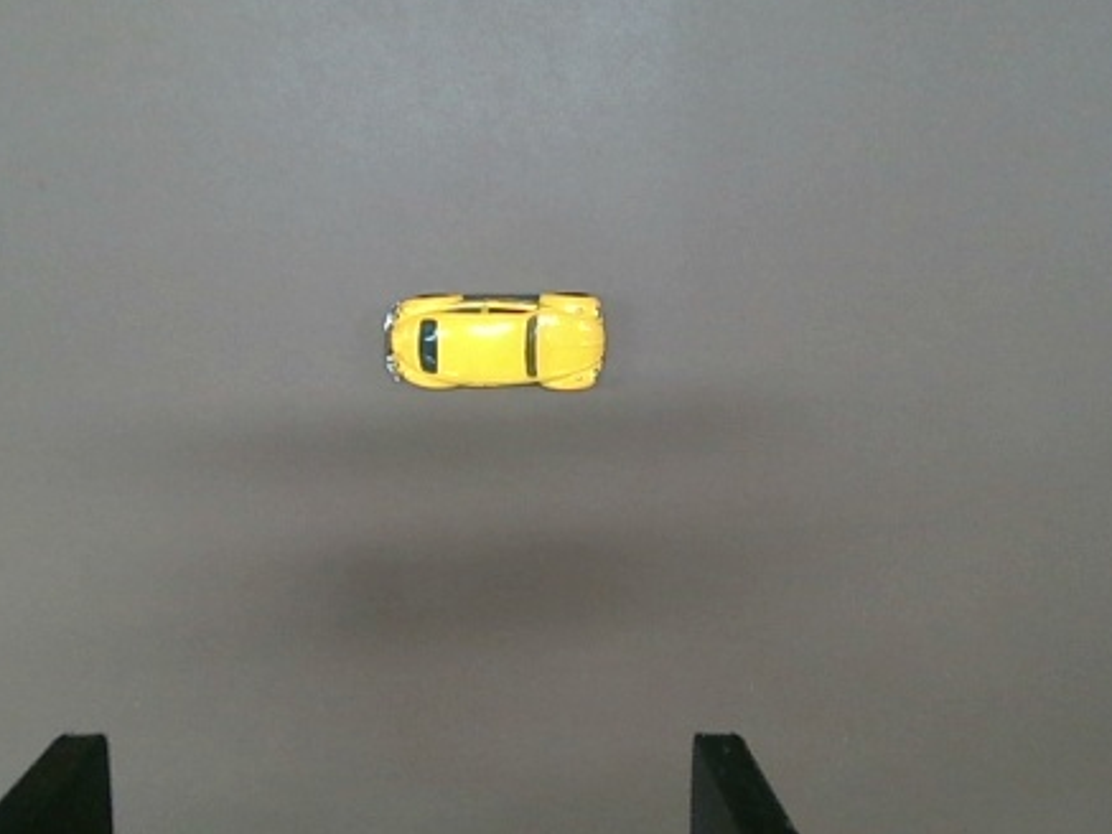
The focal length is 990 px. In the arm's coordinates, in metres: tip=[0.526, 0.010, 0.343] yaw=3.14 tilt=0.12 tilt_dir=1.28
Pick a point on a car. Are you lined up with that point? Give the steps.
Car: at (444, 339)
Spot straight below the gripper: (466, 375)
Error right in the image ≈ -0.010 m
Error up in the image ≈ 0.018 m
Image right, in the arm's axes = (cos(yaw), sin(yaw)) = (cos(3.14), sin(3.14)) = (-1.000, 0.002)
Image up, in the arm's axes = (-sin(yaw), cos(yaw)) = (-0.002, -1.000)
Move = error right * image right + error up * image up = -0.010 * (-1.000, 0.002) + 0.018 * (-0.002, -1.000) = (0.010, -0.018) m
Goal = tip + move = (0.526, 0.010) + (0.010, -0.018) = (0.536, -0.008) m
Distance to move = sqrt(0.010^2 + (-0.018)^2) = 0.021 m
Lined up (within 0.02 m)? 0.021 >= 0.02, so no
